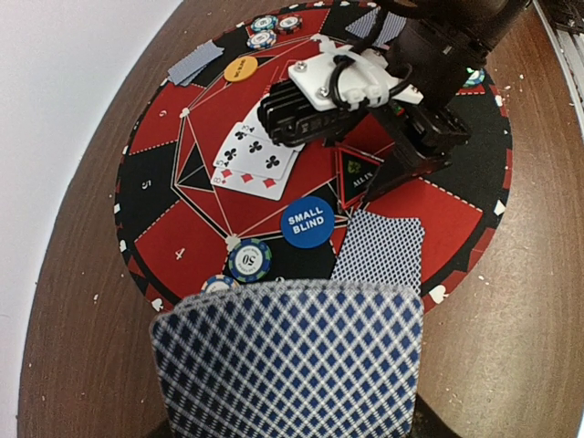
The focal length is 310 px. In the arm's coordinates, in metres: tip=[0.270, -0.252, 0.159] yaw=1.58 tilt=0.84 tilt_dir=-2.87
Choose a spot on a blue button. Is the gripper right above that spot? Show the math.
Blue button: pixel (307, 224)
Spot straight below the gripper: (303, 387)
Gap right in the image: about -0.036 m
Gap up in the image: about 0.116 m
Image right, in the arm's axes = (cos(yaw), sin(yaw)) = (cos(1.58), sin(1.58)) = (-0.009, 1.000)
Image up, in the arm's axes = (-sin(yaw), cos(yaw)) = (-1.000, -0.009)
Move = gap right * image right + gap up * image up = -0.036 * (-0.009, 1.000) + 0.116 * (-1.000, -0.009) = (-0.116, -0.037) m
Target = tip + move = (0.270, -0.252) + (-0.116, -0.037) = (0.154, -0.289) m
Length of the move = sqrt((-0.116)^2 + (-0.037)^2) = 0.122 m
Lined up (within 0.02 m)? 0.122 >= 0.02, so no
